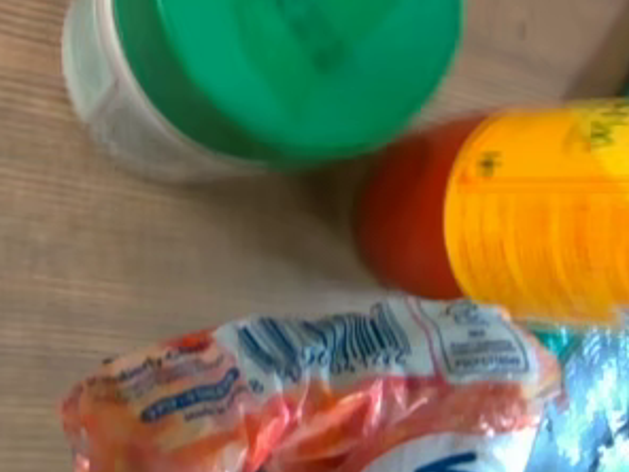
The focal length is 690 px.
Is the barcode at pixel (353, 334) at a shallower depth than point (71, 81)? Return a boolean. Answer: true
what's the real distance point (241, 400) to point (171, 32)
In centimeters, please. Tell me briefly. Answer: Estimated: 6.6 centimeters.
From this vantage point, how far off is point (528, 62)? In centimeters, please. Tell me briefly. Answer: Depth: 27.2 centimeters.
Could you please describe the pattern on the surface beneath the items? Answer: The surface has a brownish wood-grain pattern with fine streaks.
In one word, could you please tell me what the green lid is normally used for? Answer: Covering
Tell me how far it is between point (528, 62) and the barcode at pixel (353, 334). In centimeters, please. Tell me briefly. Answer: My estimate is 20.1 centimeters.
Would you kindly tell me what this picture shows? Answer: It shows a close-up of a container with a green lid, a red and yellow-orange cylindrical object, and a crinkled plastic package with a barcode, all on a wood-grain surface.
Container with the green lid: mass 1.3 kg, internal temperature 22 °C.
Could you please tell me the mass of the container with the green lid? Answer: It is 1.3 kg.
